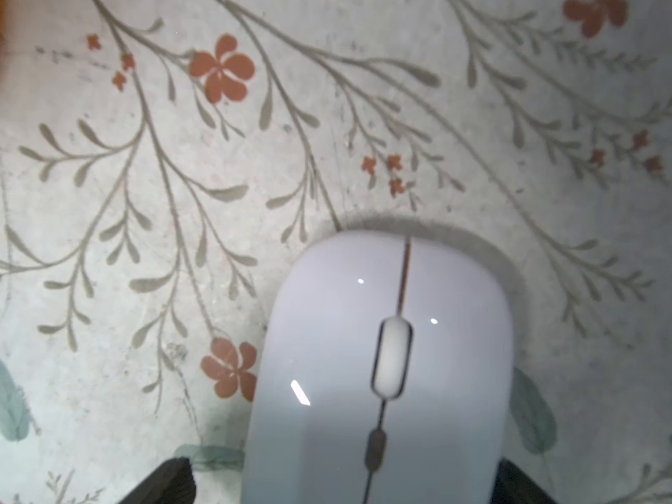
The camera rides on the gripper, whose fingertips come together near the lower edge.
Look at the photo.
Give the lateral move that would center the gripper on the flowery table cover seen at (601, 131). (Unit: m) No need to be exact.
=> 0.06 m right.
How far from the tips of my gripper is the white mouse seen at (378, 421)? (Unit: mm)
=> 34 mm.
